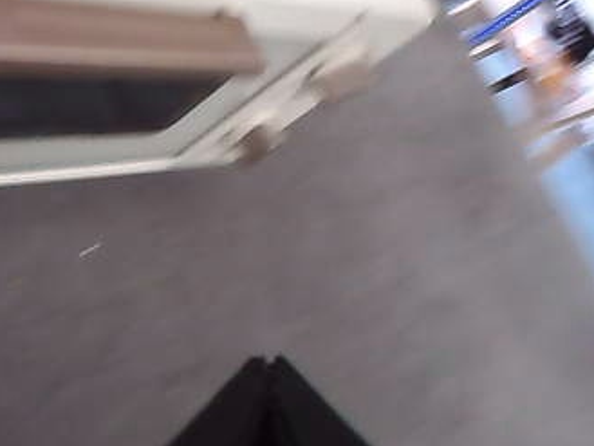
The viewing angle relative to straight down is 52 deg.
